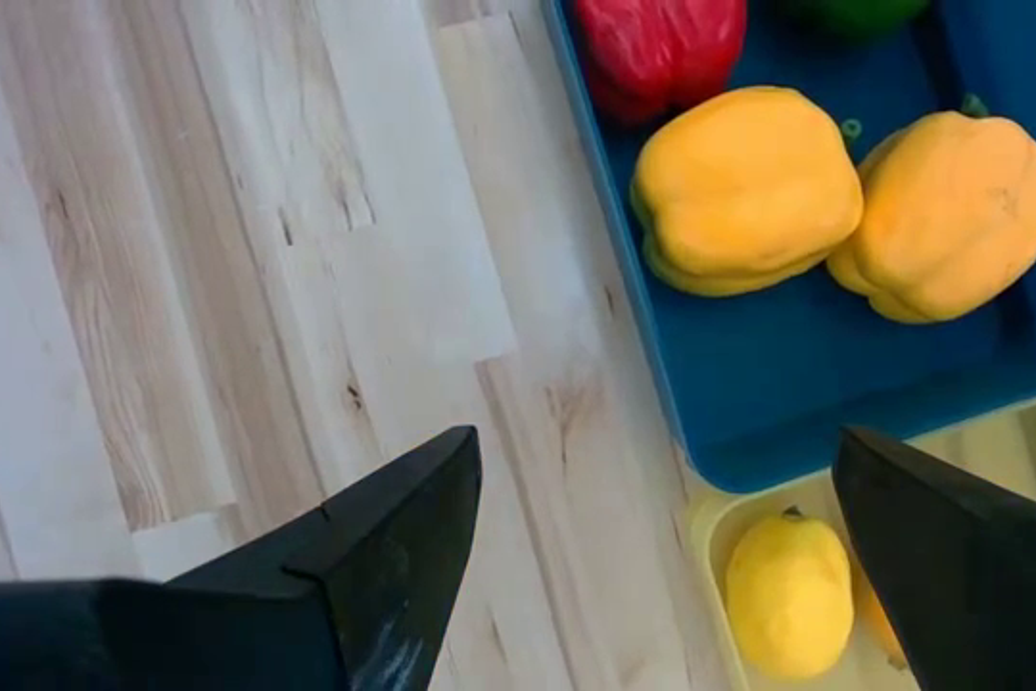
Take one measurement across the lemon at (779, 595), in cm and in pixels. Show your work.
True size ≈ 5.1 cm
Endpoints: (723, 601), (853, 589)
Size in pixels = sqrt((853 - 723)^2 + (601 - 589)^2) = 131 px
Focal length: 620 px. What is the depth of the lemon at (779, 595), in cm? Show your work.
Distance from the camera = focal length * true size / size in pixels = 620 * 5.1 / 131 = 24.1 cm
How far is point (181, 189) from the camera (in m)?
0.262
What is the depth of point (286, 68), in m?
0.269
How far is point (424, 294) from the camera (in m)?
0.270
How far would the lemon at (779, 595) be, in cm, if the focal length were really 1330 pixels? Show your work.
Distance from the camera = focal length * true size / size in pixels = 1330 * 5.1 / 131 = 51.8 cm
